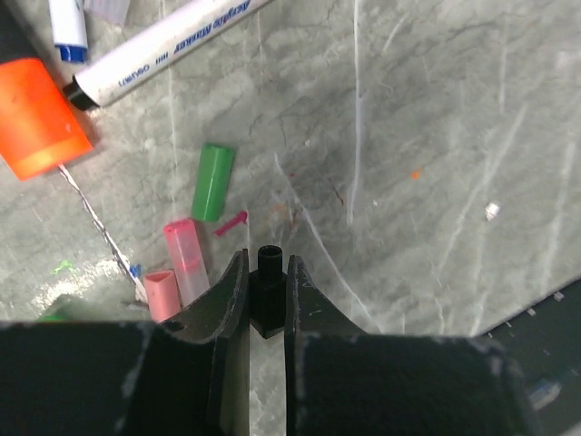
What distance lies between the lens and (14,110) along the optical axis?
0.369ft

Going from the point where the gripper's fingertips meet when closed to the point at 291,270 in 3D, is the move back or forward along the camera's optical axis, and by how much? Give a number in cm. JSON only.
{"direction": "back", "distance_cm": 2.8}

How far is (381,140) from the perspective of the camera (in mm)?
163

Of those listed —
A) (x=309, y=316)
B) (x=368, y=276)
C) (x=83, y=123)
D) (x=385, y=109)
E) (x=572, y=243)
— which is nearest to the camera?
(x=309, y=316)

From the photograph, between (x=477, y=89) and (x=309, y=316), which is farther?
(x=477, y=89)

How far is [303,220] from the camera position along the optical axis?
16.4 cm

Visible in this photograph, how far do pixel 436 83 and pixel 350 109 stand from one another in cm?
4.3

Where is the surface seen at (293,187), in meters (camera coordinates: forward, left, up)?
(0.159, -0.002, 0.015)

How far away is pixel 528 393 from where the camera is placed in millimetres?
30

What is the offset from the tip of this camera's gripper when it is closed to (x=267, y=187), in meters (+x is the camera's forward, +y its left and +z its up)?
(0.006, 0.004, 0.032)

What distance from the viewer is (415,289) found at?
0.190m

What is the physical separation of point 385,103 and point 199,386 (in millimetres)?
142

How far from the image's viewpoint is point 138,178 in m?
0.142

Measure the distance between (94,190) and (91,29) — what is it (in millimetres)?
58

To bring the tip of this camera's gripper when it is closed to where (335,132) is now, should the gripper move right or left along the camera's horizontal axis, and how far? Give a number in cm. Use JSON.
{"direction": "right", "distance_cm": 2.6}

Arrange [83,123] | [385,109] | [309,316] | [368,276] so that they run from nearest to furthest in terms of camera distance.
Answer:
[309,316] → [83,123] → [385,109] → [368,276]

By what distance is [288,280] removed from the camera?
110mm

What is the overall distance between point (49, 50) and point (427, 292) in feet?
0.654

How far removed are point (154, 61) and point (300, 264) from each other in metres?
0.089

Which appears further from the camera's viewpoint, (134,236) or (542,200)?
(542,200)

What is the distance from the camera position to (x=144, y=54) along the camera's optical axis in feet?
0.402

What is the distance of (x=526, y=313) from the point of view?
0.214 m

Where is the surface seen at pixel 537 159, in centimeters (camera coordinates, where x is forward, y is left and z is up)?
(18.7, -13.2, 3.2)

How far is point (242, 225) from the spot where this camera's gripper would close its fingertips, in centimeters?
2.3

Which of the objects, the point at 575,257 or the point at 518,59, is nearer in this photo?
the point at 518,59

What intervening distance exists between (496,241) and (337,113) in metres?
0.117

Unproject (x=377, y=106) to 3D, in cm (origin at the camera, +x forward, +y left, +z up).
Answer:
(15.8, -3.9, 5.1)
